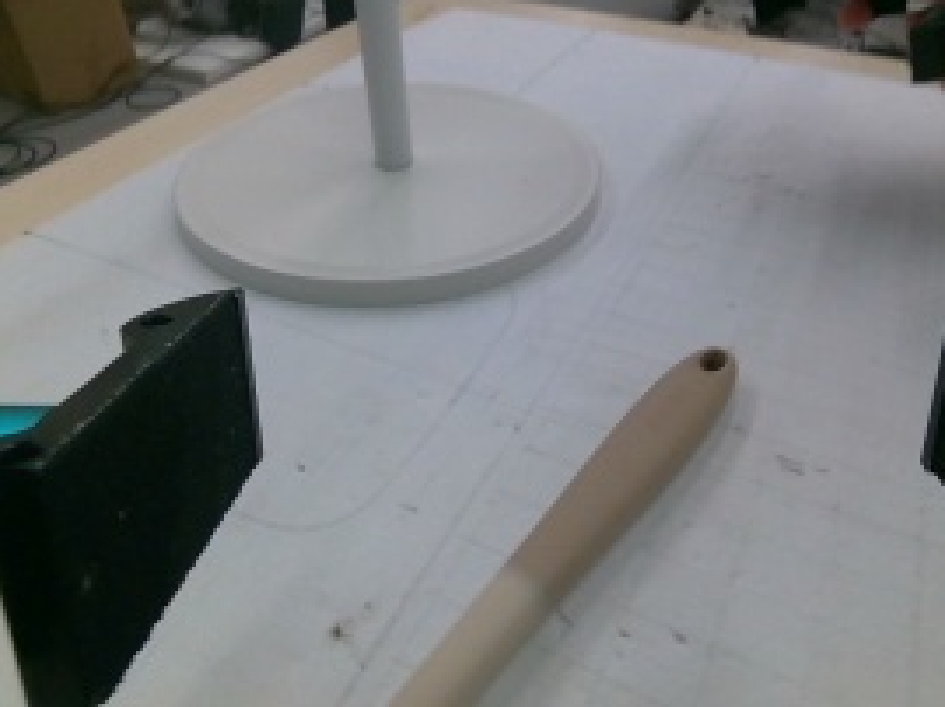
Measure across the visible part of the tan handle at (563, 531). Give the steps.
Actual size ≈ 1.8 cm
Opposite edges: (545, 516), (596, 558)
Size in the image = √((596 - 545)² + (558 - 516)²) = 66 px
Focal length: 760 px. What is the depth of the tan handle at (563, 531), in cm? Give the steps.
Depth = focal length · actual size / size in the image = 760 · 1.8 / 66 = 20.7 cm
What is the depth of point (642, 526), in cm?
22.5
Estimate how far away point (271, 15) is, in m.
2.23
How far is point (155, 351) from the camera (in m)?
0.07
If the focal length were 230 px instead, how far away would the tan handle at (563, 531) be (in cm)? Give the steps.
Depth = focal length · actual size / size in the image = 230 · 1.8 / 66 = 6.3 cm
